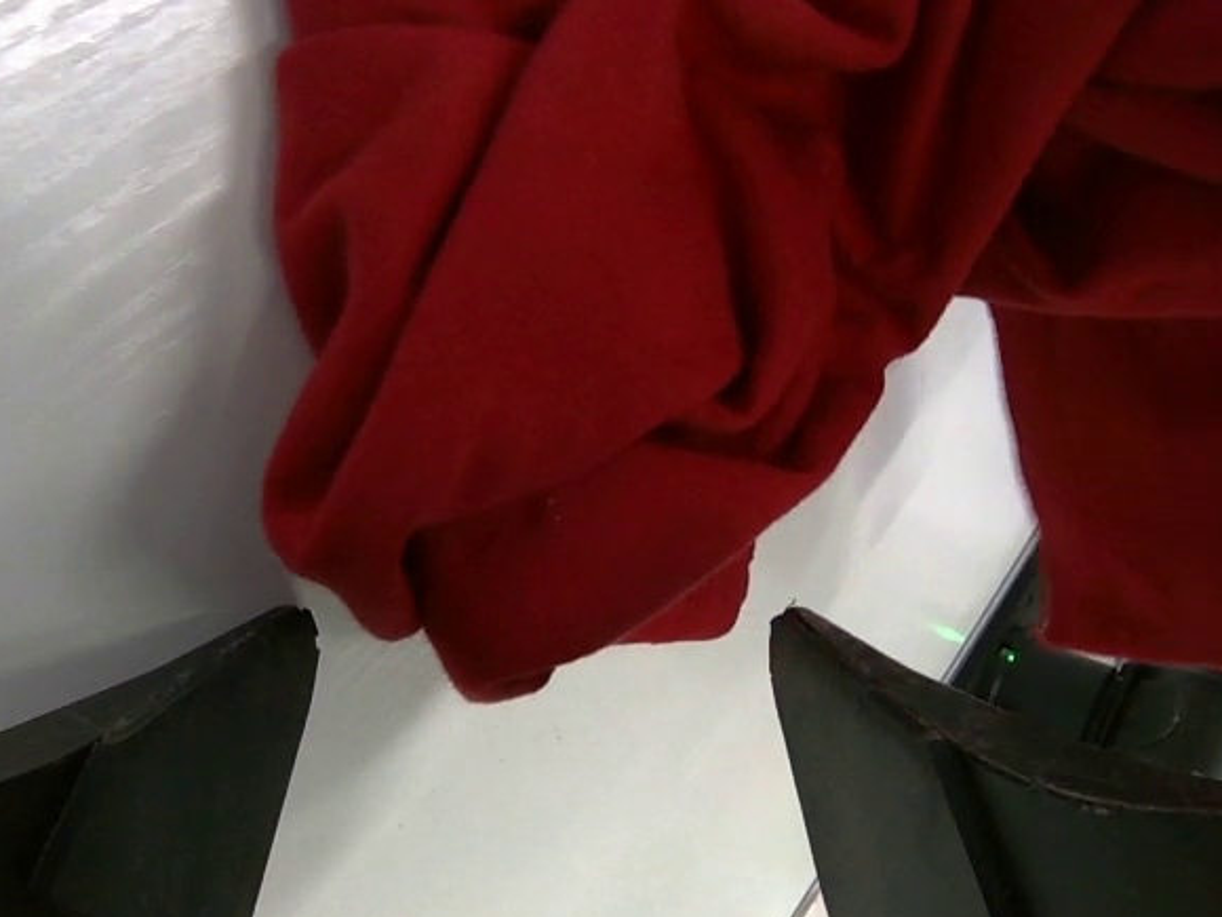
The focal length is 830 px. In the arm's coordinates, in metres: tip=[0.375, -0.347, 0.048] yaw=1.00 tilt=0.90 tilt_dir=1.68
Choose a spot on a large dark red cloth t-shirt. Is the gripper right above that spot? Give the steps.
Large dark red cloth t-shirt: at (616, 251)
Spot straight below the gripper: (540, 607)
Error right in the image ≈ 0.001 m
Error up in the image ≈ 0.061 m
Image right, in the arm's axes = (cos(yaw), sin(yaw)) = (cos(1.00), sin(1.00)) = (0.540, 0.841)
Image up, in the arm's axes = (-sin(yaw), cos(yaw)) = (-0.841, 0.540)
Move = error right × image right + error up × image up = 0.001 × (0.540, 0.841) + 0.061 × (-0.841, 0.540) = (-0.051, 0.034) m
New position = tip + move = (0.375, -0.347) + (-0.051, 0.034) = (0.324, -0.313) m
Distance to move = √((-0.051)² + 0.034²) = 0.061 m
Lined up (within 0.02 m)? 0.061 ≥ 0.02, so no
